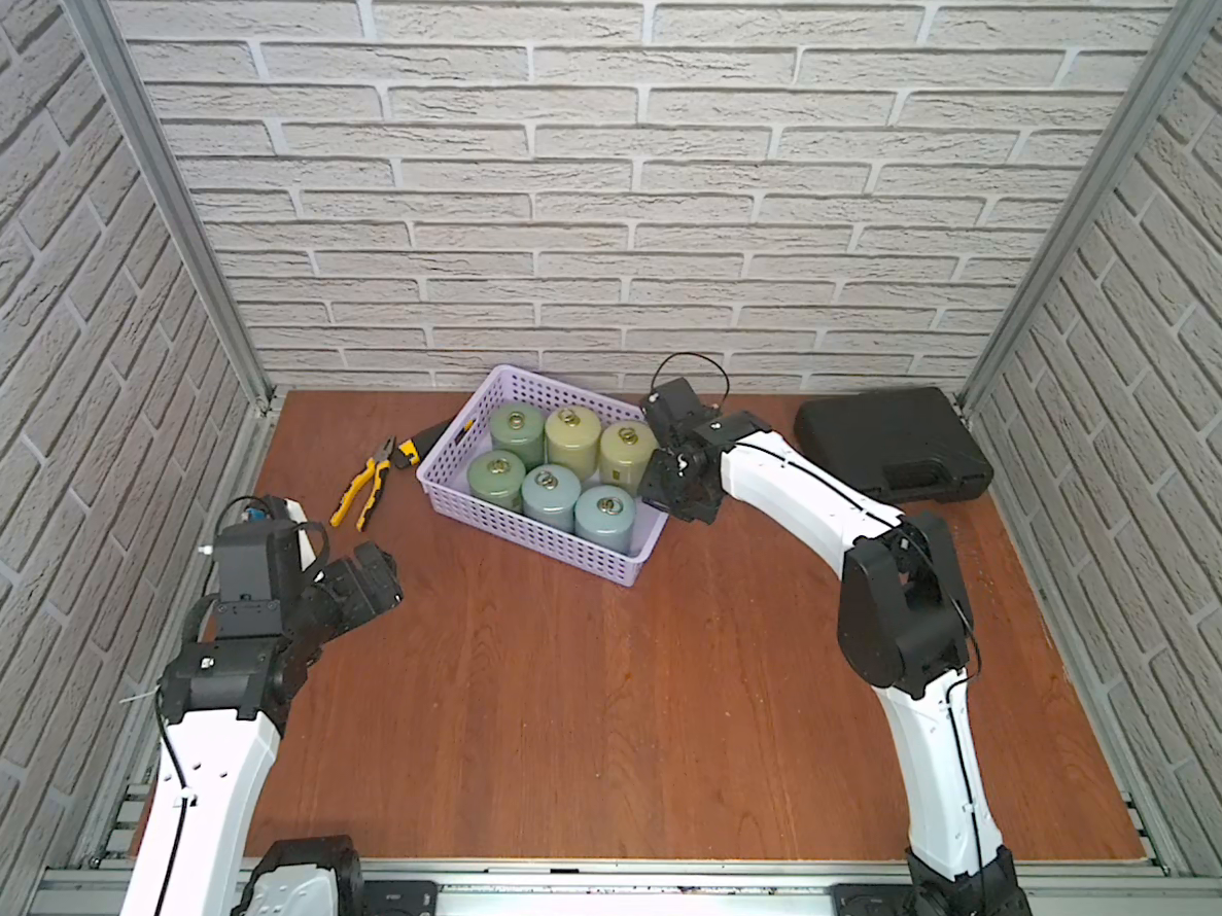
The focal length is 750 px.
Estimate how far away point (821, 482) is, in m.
0.67
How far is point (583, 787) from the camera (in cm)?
84.4
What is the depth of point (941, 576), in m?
0.60
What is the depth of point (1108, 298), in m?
0.96
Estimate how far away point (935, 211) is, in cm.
101.5
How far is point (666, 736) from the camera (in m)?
0.88
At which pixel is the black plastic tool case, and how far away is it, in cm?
(909, 446), 108.9 cm
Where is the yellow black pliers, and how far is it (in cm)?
(391, 455), 112.8 cm
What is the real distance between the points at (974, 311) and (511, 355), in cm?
72.4
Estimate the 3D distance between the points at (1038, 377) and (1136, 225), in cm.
24.9
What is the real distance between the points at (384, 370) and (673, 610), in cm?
61.9
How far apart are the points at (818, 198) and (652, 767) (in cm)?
76.0
